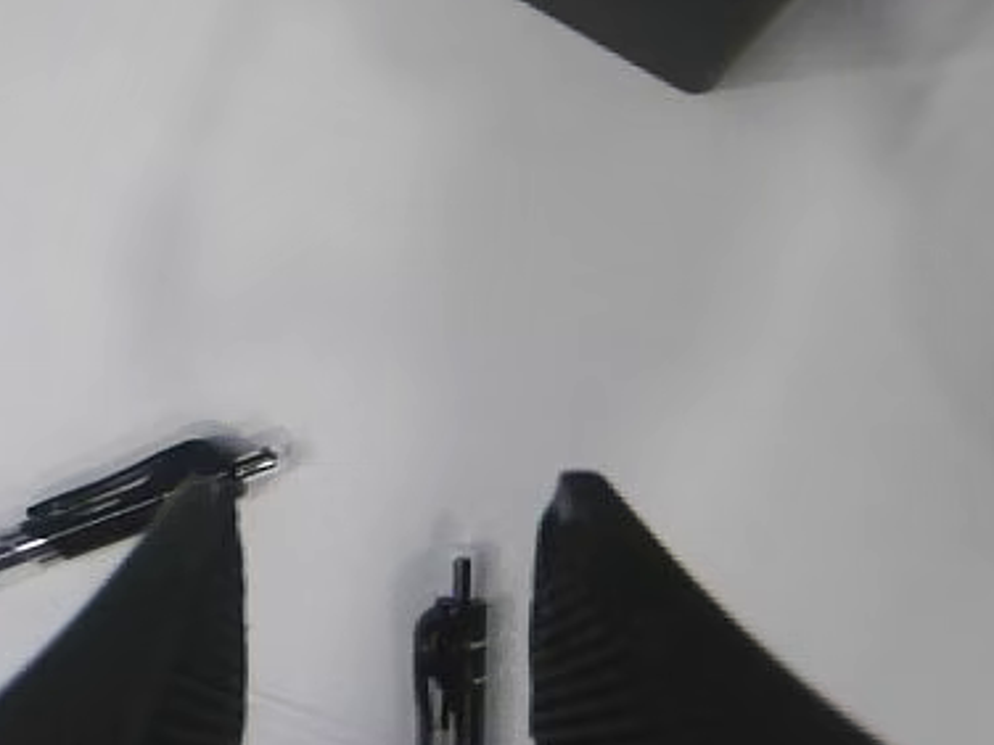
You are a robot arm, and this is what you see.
By how much should the gripper move forward to bring its tips level with the black retractable pen @ <107, 511> in centimetres?
About 14.0 centimeters along the axis.
Say whether the arm needs to shift left or right to align with the black retractable pen @ <107, 511>.
Left.
